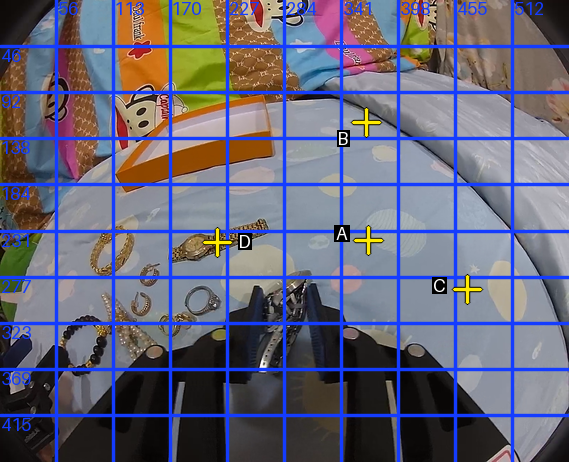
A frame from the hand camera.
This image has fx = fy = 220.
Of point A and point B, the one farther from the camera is point B.
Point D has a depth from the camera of 15.8 cm.
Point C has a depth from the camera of 10.9 cm.
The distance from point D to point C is 18.4 cm.
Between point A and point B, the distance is 24.0 cm.
